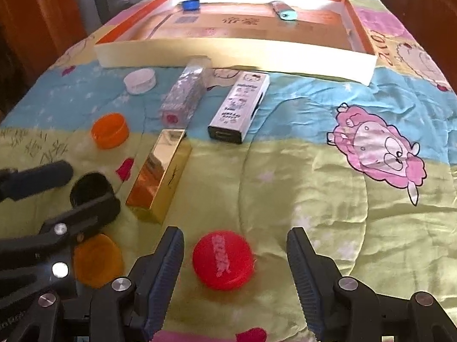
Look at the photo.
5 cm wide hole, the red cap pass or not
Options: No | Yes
Yes
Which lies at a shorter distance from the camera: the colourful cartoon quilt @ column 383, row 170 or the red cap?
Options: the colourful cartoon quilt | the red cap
the red cap
